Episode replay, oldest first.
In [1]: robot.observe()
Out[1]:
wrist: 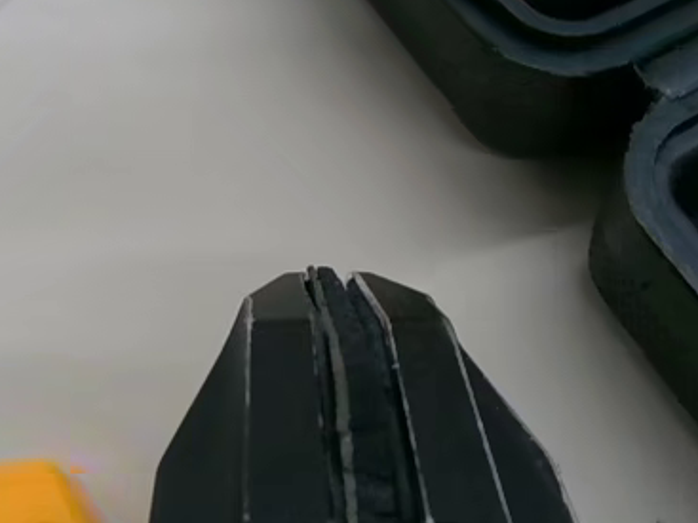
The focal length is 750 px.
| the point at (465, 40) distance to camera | 13.3 cm. |
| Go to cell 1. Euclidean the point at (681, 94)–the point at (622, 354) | 4.1 cm. |
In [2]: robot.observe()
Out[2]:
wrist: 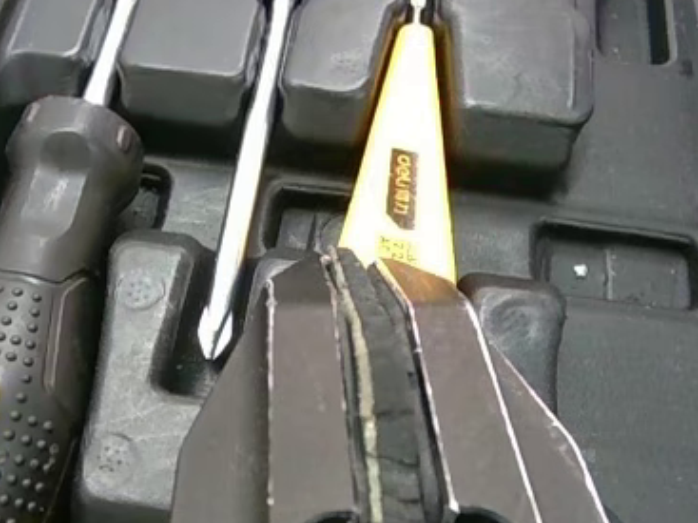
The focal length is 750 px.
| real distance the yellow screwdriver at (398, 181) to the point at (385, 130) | 1.0 cm. |
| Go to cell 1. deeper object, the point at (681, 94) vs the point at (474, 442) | The point at (681, 94). |
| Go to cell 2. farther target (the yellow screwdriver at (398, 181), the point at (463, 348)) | The yellow screwdriver at (398, 181). |
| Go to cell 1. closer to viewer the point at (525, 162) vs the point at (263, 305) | The point at (263, 305). |
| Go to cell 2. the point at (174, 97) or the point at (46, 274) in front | The point at (46, 274). |
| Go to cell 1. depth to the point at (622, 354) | 11.9 cm. |
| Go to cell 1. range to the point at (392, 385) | 6.6 cm. |
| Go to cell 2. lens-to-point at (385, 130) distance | 12.6 cm. |
